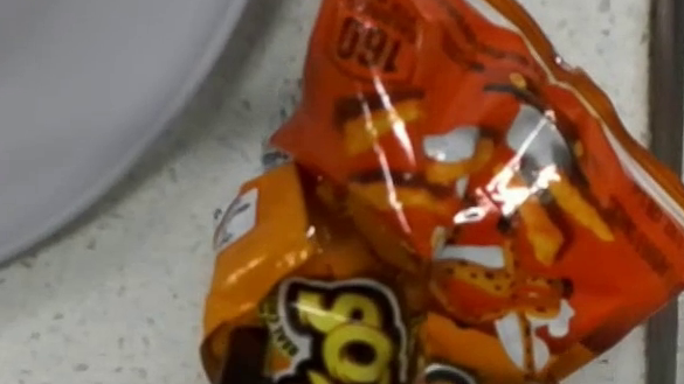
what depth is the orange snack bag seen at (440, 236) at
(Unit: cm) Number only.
15.0

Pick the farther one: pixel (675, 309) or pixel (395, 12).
pixel (675, 309)

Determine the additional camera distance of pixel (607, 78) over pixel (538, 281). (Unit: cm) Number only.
3.6

